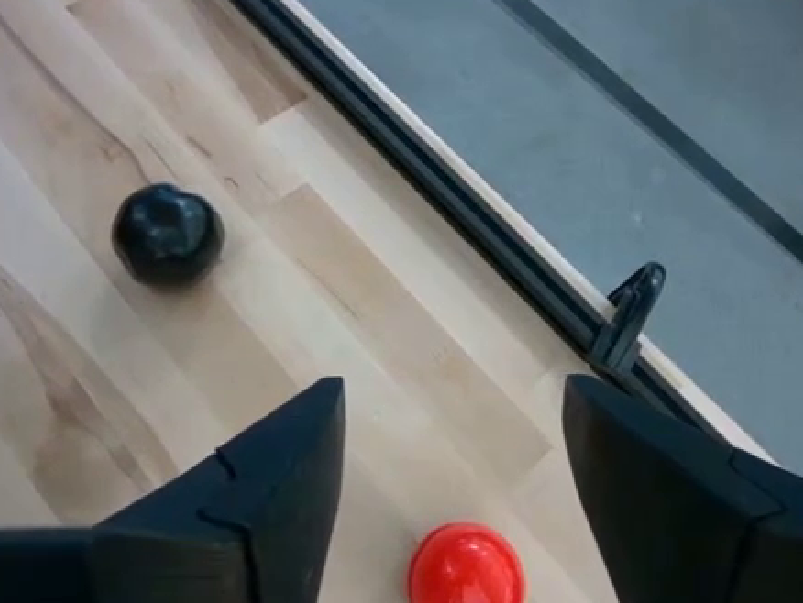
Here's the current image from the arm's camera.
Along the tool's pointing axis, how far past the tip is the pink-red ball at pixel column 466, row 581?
11.3 cm

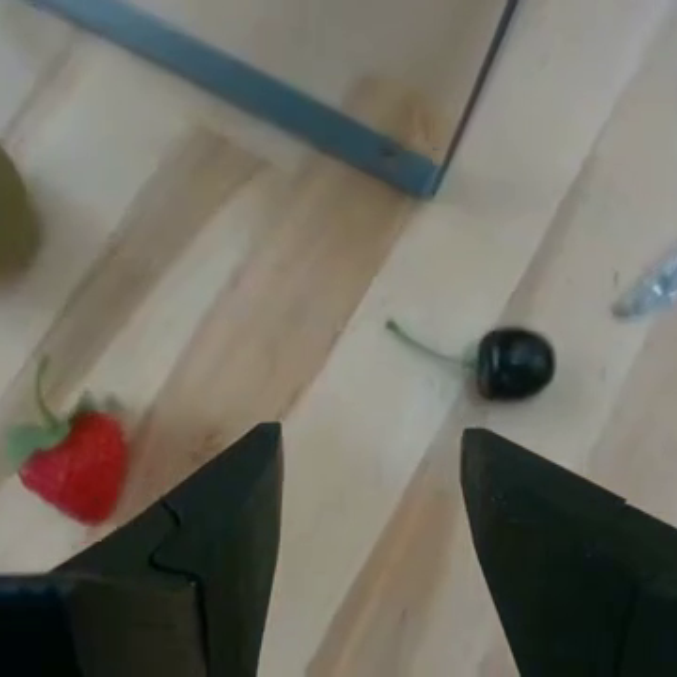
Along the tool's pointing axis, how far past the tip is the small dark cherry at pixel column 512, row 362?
7.8 cm

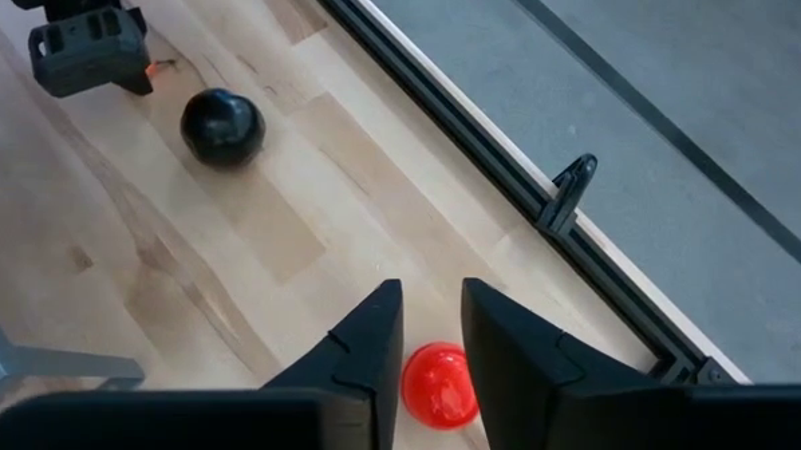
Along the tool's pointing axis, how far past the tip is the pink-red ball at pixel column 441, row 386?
12.3 cm

